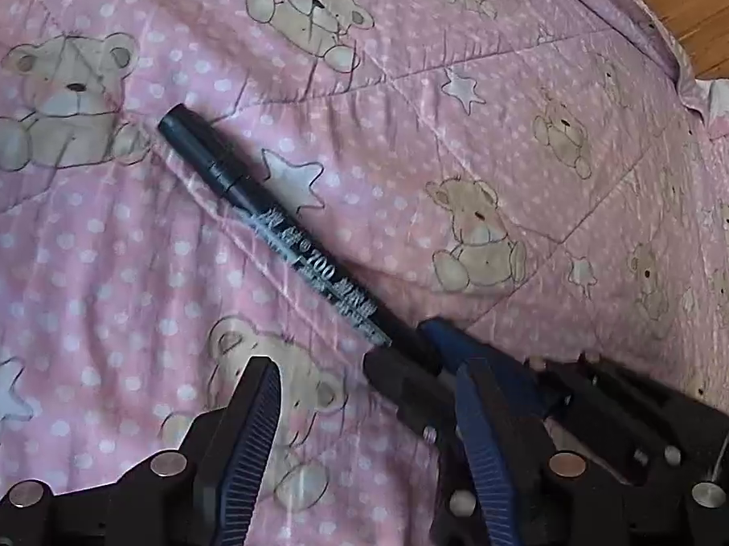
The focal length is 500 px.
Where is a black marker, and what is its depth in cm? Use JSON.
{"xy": [186, 131], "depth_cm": 15.3}
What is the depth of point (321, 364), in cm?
16.4
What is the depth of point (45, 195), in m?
0.128
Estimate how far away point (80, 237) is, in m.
0.131
